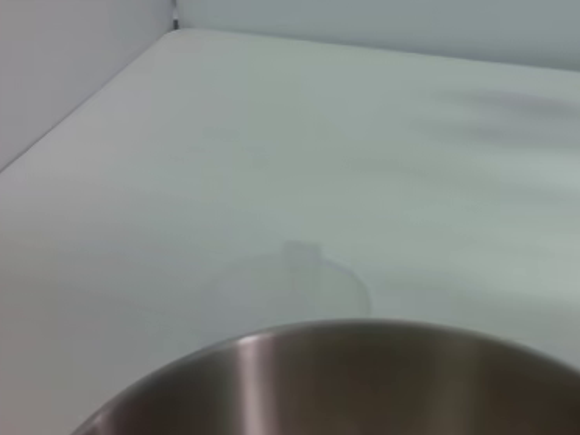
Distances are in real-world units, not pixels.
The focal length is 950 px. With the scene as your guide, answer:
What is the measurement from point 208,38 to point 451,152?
0.274 m

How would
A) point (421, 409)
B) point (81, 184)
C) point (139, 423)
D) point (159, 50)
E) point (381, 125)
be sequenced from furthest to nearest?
point (159, 50)
point (381, 125)
point (81, 184)
point (421, 409)
point (139, 423)

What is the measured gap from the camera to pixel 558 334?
1.596 ft

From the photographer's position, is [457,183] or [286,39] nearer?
[457,183]

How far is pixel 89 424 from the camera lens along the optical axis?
309mm

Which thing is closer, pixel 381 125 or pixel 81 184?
pixel 81 184

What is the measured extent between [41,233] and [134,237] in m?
0.056

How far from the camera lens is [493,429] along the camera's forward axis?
1.153 ft

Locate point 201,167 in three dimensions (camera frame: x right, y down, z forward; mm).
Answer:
(-59, -33, 633)

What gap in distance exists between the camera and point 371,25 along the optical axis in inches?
31.40

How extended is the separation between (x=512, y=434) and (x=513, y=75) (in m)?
0.459

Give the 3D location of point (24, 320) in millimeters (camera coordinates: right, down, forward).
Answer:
(-139, 54, 497)

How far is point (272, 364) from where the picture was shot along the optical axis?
1.157 ft

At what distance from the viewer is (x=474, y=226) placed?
1.875 ft

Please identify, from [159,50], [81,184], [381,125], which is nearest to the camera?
[81,184]

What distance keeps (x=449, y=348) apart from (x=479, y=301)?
0.162 m

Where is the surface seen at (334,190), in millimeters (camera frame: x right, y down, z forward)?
(28, -17, 607)

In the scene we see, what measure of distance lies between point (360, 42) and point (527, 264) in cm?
33.0

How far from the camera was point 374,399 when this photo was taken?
14.23 inches

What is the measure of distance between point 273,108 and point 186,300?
9.33 inches

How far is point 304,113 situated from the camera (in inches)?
27.63

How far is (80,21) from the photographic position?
690mm

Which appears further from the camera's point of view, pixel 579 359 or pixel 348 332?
pixel 579 359
